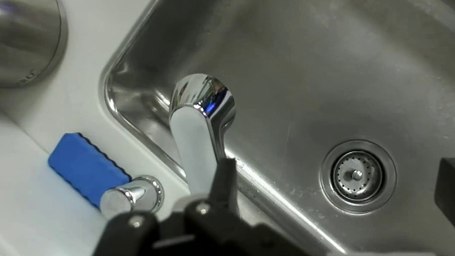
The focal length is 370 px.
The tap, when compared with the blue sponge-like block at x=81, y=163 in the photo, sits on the right.
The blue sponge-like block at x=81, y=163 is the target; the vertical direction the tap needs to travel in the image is down.
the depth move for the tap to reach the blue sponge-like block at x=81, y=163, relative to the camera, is farther
